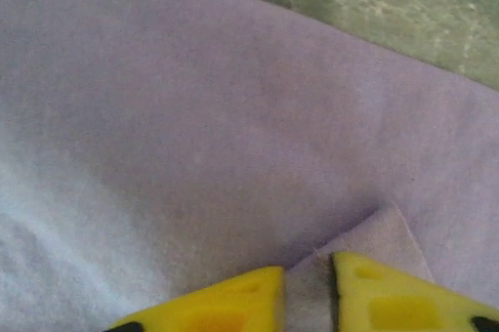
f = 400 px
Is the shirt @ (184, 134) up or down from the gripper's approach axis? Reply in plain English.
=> For pointing at the shirt @ (184, 134), the required vertical shift in the end effector's frame is up.
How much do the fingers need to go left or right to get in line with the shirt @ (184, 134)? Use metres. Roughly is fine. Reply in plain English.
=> The left/right gap between the gripper fingers and the shirt @ (184, 134) measures 0.03 metres to the left.
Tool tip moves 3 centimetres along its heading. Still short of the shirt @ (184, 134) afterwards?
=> Nope.
